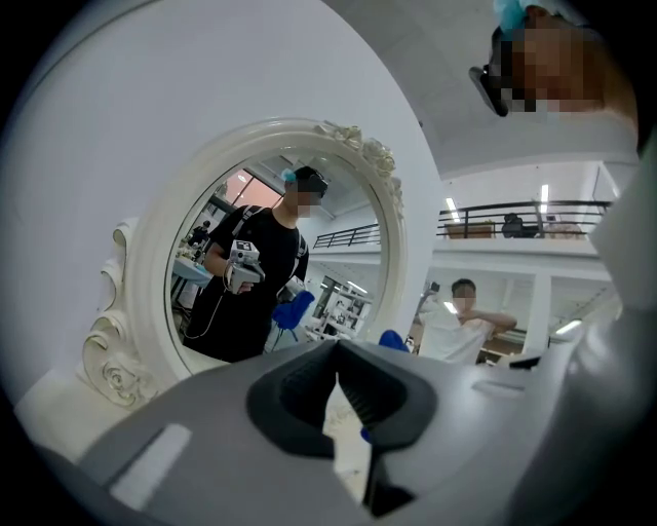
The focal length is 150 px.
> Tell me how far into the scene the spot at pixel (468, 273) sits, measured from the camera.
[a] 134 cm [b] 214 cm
b
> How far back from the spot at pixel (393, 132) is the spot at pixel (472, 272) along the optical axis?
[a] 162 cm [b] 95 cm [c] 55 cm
a
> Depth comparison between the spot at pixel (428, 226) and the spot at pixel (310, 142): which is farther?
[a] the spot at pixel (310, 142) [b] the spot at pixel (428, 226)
b
